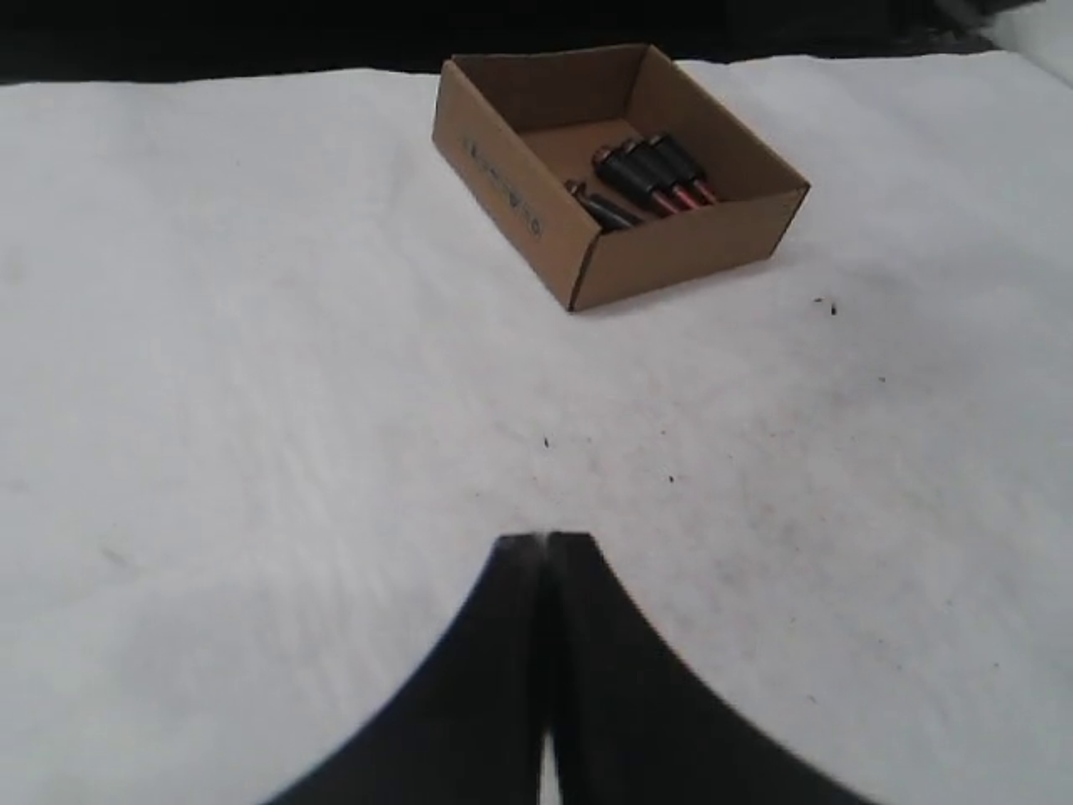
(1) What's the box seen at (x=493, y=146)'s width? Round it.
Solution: Roughly 18 cm.
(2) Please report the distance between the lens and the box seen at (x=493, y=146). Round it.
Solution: The camera is 42 cm from the box seen at (x=493, y=146).
